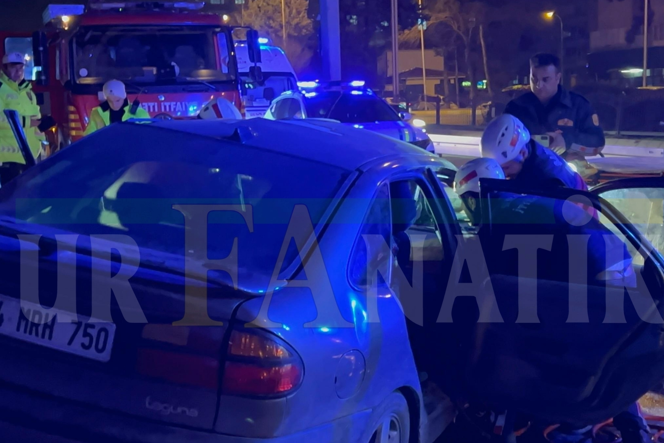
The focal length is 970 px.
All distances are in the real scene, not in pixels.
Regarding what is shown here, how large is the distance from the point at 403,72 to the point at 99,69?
63.7 metres

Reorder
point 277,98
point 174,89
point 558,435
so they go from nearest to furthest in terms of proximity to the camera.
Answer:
point 558,435 → point 277,98 → point 174,89

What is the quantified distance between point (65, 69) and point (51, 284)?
9.54m

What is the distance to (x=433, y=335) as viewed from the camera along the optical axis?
392 cm

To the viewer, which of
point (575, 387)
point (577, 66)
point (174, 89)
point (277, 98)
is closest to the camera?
point (575, 387)

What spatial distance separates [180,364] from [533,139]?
2.61 metres

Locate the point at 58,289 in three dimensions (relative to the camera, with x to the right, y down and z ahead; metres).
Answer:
(-0.86, 0.21, 3.03)

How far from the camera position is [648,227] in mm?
5036

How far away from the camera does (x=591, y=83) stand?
48.1 m

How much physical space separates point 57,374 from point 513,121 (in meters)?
2.59

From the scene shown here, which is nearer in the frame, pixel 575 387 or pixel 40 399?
pixel 40 399

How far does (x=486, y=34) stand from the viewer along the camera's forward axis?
62092 millimetres

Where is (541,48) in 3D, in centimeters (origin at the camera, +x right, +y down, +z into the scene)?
(1383, -1140, 6401)

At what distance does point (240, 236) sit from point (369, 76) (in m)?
56.6

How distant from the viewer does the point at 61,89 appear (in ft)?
39.9

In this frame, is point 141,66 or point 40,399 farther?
point 141,66

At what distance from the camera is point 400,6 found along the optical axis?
56.2 m

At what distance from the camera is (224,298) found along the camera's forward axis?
9.60ft

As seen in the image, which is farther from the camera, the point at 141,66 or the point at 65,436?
the point at 141,66

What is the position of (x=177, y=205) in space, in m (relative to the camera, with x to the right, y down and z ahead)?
(-0.58, -0.06, 3.63)

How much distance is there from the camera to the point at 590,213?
4050mm

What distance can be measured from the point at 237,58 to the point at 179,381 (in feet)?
33.4

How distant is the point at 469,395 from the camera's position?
13.1ft
